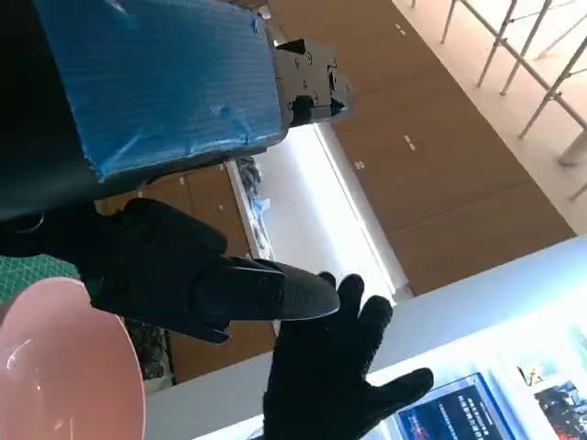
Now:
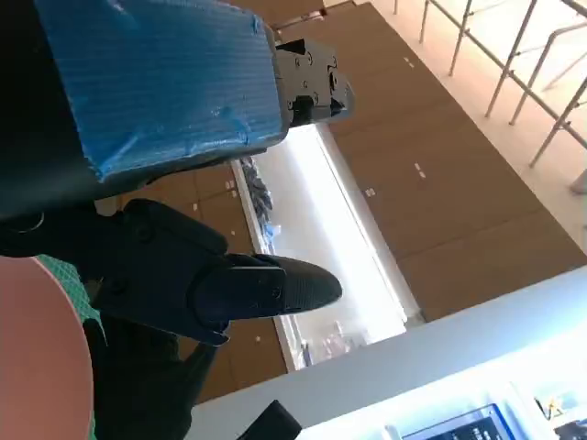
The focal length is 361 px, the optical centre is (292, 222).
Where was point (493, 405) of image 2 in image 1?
[478, 374]
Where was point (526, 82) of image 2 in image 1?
[518, 51]
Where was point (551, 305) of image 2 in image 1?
[538, 278]
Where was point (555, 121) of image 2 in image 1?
[546, 92]
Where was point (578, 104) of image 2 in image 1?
[570, 74]
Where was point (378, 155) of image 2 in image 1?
[368, 126]
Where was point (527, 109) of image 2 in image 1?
[519, 79]
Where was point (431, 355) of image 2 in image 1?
[420, 328]
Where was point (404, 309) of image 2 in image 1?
[393, 280]
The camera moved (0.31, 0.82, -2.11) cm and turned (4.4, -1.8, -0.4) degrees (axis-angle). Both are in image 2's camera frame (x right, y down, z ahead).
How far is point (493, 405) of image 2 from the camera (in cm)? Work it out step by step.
Match in image 1: (478, 374)
Lens distortion: small
Corrected for the turn = (478, 374) rotated by (-4.4, 1.8, 0.4) degrees = (499, 412)
Disparity in y = 412 − 405 = 7 px, too small to triangulate
Depth by eye ≈ 101.1 cm
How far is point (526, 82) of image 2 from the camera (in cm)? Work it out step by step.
Match in image 1: (518, 51)
Lens distortion: small
Corrected for the turn = (518, 51) rotated by (-4.4, 1.8, 0.4) degrees = (527, 82)
Disparity in x = 527 − 526 = 1 px, too small to triangulate
Depth by eye ≈ 263.9 cm
